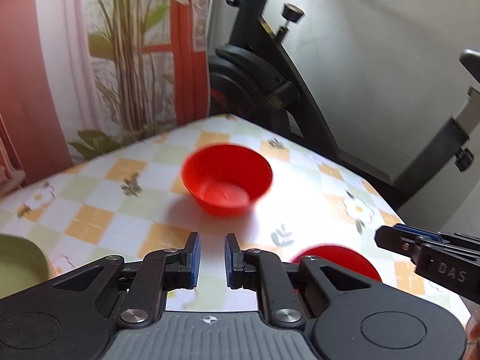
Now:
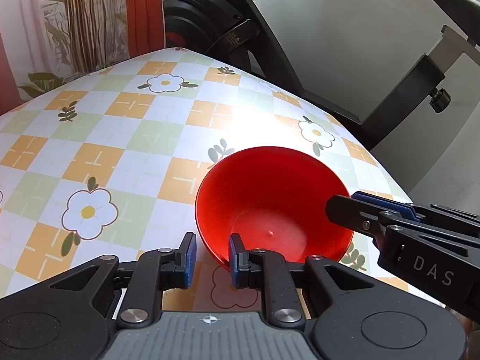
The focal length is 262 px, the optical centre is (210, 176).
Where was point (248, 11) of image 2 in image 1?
[289, 74]
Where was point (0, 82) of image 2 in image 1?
[48, 137]
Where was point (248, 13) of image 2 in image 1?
[289, 76]
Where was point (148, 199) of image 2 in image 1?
[222, 280]
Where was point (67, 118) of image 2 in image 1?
[130, 190]
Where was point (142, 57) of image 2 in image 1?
[194, 126]
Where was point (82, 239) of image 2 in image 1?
hidden
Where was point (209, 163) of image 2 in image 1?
[272, 246]
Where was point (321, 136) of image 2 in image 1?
[362, 213]
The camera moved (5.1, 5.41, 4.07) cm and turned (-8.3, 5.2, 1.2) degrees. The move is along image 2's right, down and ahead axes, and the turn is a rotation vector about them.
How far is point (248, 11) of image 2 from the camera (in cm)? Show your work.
In image 1: (289, 74)
Lens distortion: too large to triangulate
Estimated depth ≈ 55.7 cm
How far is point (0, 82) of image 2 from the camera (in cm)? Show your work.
In image 1: (48, 137)
Lens distortion: too large to triangulate
Estimated depth ≈ 38.2 cm
